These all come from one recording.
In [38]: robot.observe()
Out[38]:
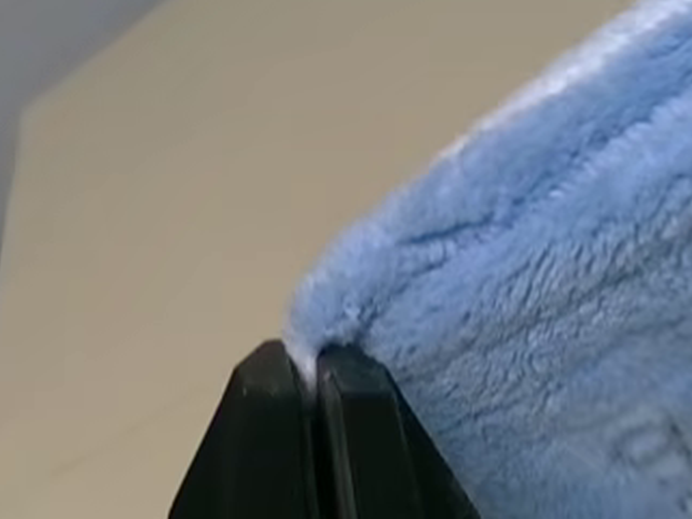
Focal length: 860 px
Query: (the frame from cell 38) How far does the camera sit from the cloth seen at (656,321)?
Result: ~5.1 inches
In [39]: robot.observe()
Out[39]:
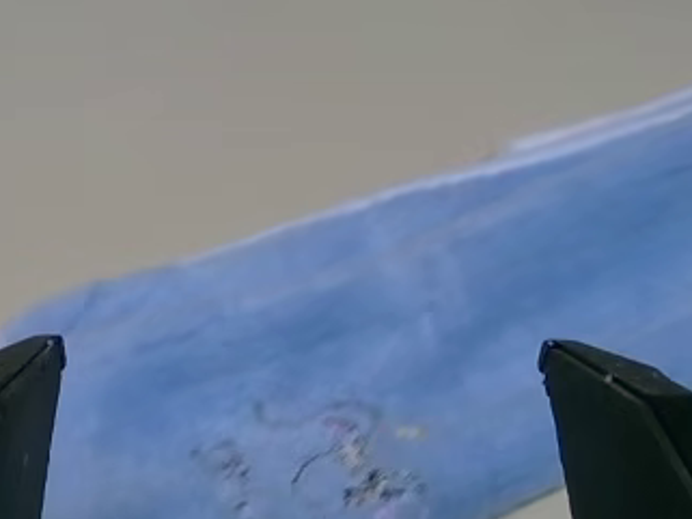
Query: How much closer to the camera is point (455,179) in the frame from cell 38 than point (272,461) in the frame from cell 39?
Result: 1.5 inches
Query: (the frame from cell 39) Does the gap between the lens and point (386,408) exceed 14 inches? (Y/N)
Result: N
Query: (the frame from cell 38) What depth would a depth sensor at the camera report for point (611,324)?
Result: ~5.0 inches
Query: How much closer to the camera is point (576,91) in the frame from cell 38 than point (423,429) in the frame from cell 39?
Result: 1.8 inches
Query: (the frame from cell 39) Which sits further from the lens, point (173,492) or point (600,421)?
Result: Point (173,492)
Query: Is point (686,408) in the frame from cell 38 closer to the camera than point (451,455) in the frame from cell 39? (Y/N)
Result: Y
